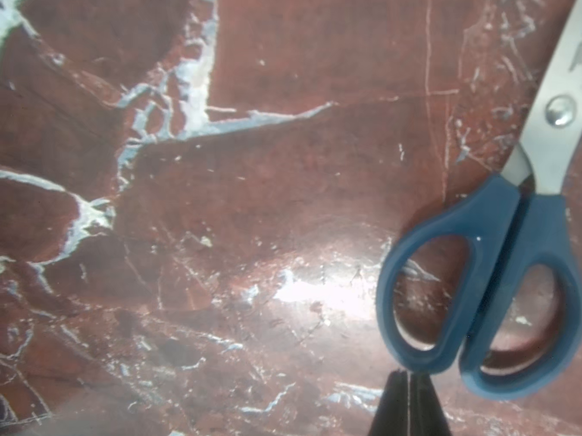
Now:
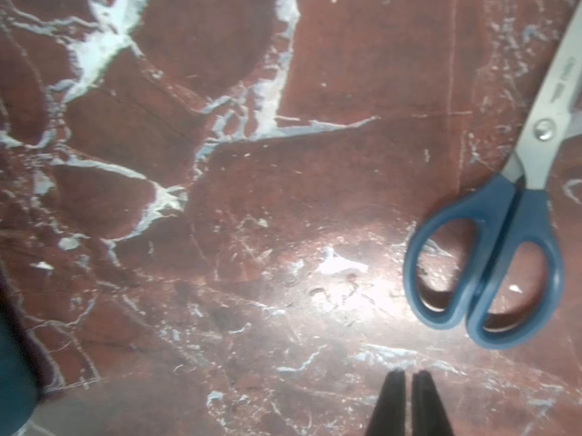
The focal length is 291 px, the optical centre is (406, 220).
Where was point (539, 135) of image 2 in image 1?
[553, 119]
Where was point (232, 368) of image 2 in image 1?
[191, 407]
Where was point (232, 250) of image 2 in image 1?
[174, 275]
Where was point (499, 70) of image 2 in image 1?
[494, 30]
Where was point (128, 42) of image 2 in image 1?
[18, 19]
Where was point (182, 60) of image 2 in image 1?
[85, 39]
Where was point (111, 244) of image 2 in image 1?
[40, 268]
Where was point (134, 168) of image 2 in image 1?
[50, 178]
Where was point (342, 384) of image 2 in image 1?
[316, 428]
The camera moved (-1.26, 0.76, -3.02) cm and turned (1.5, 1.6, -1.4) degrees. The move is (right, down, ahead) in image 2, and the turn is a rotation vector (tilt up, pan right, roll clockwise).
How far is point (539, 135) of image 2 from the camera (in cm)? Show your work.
Same point in image 1: (553, 119)
Lens distortion: small, but non-square pixels can throw off triangulation
Depth: about 11.6 cm
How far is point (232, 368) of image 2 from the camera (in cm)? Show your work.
Same point in image 1: (191, 407)
Lens distortion: small, but non-square pixels can throw off triangulation
Depth: about 17.2 cm
